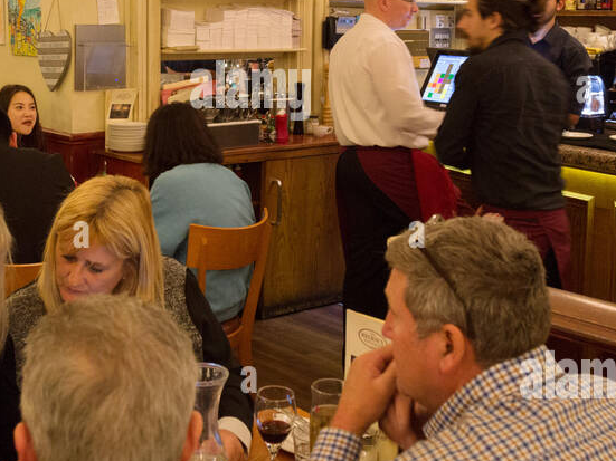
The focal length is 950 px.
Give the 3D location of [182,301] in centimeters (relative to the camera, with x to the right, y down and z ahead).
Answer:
(-32, 18, 241)

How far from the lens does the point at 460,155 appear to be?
4.16 meters

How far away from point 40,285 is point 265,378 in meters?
2.39

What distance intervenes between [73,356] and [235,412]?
1034 mm

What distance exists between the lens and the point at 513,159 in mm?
3903

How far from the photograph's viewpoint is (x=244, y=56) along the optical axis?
6.01 m

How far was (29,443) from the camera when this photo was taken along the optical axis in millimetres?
1317

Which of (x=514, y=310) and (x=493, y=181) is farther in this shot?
(x=493, y=181)

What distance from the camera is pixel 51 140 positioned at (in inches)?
206

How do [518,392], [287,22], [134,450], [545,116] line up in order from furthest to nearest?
[287,22]
[545,116]
[518,392]
[134,450]

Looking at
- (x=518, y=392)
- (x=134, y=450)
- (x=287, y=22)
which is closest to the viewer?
(x=134, y=450)

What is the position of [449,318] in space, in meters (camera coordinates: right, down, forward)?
(0.22, 0.14, 1.55)

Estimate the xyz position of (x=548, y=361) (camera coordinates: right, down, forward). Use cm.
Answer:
(36, 20, 149)

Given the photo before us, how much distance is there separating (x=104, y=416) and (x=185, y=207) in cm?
233

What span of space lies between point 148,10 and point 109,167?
921 mm

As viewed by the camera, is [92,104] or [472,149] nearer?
[472,149]

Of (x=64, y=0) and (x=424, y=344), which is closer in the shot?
(x=424, y=344)

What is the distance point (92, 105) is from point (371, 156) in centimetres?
170

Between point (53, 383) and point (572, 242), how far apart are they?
3450 mm

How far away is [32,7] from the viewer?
5267 millimetres

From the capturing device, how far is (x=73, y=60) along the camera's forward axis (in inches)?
199

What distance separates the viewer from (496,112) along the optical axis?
3915 mm

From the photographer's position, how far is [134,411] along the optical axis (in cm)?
118
